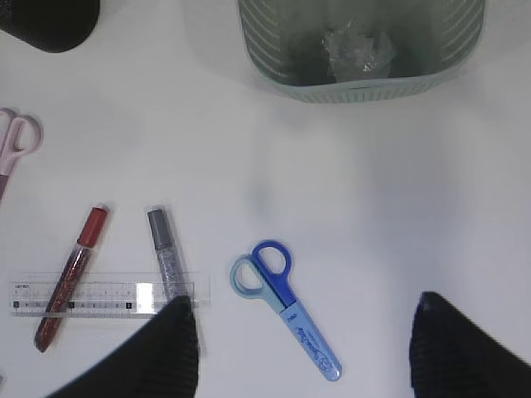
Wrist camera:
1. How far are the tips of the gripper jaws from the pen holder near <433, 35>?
30.9 cm.
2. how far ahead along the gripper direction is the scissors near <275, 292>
21.7 cm.
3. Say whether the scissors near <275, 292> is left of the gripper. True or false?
True.
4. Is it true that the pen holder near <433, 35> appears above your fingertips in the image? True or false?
True.
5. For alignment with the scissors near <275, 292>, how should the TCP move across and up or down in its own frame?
Left 1.7 cm, then down 14.4 cm.
